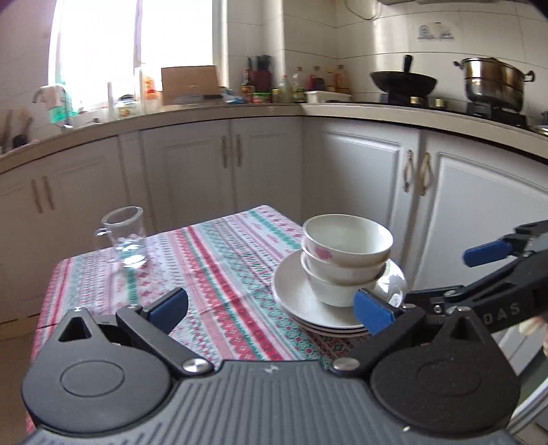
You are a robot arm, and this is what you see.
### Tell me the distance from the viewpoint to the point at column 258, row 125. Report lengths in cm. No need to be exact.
107 centimetres

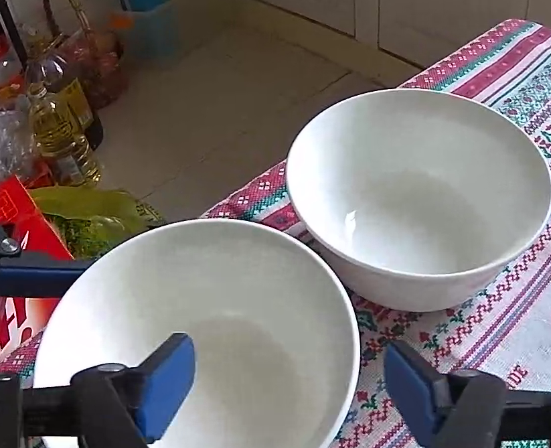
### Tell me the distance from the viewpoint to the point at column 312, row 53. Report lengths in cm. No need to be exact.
140 centimetres

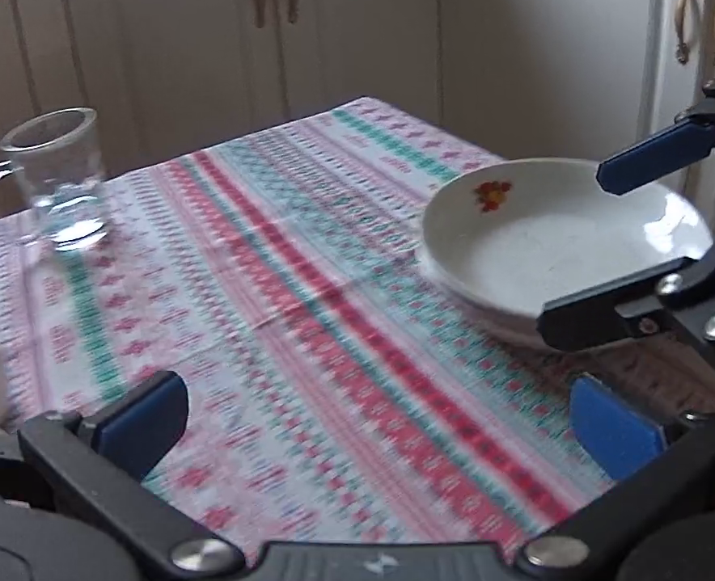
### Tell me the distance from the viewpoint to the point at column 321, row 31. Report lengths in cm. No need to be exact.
110 centimetres

